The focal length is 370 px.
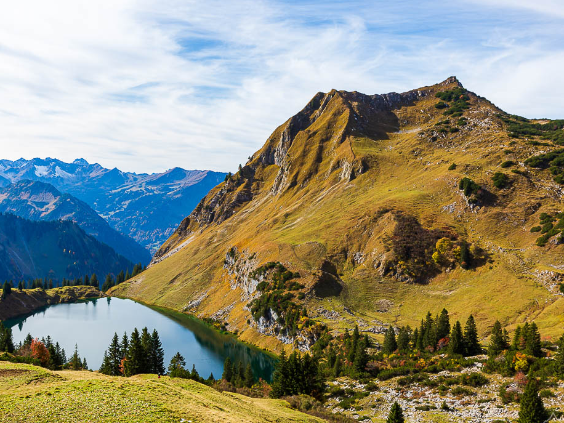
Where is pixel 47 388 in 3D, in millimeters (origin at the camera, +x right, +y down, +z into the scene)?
(-24236, 18175, 35579)

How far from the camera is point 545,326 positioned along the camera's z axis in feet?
263

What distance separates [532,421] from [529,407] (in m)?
1.50

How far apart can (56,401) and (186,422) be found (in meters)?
12.1

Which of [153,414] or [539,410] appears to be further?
[539,410]

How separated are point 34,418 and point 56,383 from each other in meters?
11.6

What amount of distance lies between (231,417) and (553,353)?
57.4 metres

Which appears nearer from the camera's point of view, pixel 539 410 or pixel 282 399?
pixel 539 410

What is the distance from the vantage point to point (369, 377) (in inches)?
3117

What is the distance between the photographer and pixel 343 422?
2005 inches

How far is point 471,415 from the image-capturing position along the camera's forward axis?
56.8m

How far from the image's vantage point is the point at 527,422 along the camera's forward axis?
160 feet

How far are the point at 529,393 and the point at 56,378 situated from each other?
195 ft

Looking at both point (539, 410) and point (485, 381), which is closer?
point (539, 410)

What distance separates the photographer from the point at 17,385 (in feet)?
126

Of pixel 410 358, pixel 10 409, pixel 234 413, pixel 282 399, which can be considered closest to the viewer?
pixel 10 409

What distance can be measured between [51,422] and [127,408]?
6.08 meters

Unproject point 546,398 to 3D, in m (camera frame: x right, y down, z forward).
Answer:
(36.27, 25.91, 54.34)

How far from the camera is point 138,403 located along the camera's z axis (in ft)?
109

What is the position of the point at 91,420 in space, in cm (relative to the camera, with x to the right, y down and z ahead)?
(-1598, 1741, 2919)

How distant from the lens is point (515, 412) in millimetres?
54540

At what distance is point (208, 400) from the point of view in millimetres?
40933

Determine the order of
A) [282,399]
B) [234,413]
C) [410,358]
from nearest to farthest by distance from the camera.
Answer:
[234,413] → [282,399] → [410,358]
